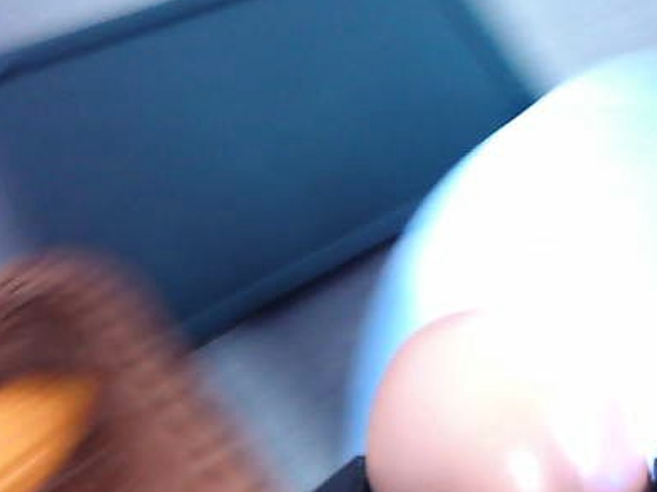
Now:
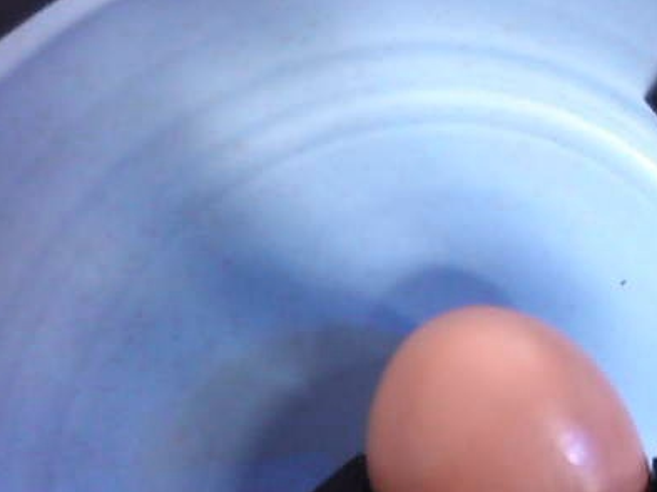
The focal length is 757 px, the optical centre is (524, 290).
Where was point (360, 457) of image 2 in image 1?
on the gripper
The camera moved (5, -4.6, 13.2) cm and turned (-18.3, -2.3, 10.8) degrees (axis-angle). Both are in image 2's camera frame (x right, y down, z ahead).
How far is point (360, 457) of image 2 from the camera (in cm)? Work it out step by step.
Match in image 1: it moves with the camera, so can't triangulate
Estimated depth: about 12.3 cm
